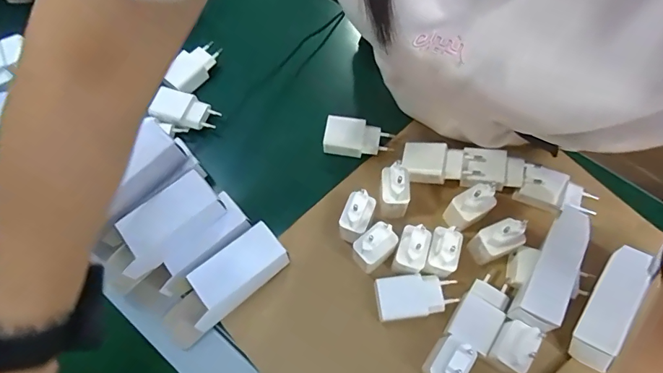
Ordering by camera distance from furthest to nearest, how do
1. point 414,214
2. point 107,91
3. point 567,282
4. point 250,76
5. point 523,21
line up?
point 250,76 → point 414,214 → point 567,282 → point 107,91 → point 523,21

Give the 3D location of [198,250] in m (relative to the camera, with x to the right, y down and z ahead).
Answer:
(-0.130, 0.062, 0.402)

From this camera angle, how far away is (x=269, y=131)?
0.573 m

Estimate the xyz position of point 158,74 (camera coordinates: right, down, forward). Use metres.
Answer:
(-0.123, -0.080, 0.293)

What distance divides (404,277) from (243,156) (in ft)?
0.930

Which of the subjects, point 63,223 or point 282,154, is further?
point 282,154

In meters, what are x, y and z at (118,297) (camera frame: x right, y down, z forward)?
(-0.207, 0.108, 0.399)

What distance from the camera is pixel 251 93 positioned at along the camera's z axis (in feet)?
1.790

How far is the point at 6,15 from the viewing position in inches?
23.43

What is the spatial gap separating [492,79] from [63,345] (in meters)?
0.346

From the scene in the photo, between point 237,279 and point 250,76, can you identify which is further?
point 250,76

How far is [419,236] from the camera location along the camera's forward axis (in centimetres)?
37.0

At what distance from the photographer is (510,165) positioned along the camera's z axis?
42.9cm

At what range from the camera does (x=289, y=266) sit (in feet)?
1.398

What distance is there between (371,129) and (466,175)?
0.377ft

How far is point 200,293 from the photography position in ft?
1.258

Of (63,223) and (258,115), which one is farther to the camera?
(258,115)

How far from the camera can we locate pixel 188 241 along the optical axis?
0.397m

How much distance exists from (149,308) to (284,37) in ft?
1.196

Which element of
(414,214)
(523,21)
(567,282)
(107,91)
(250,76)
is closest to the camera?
(523,21)

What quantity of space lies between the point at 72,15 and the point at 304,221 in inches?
10.69

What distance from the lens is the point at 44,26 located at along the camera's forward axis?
243mm

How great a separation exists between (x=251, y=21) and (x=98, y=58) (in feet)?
0.968
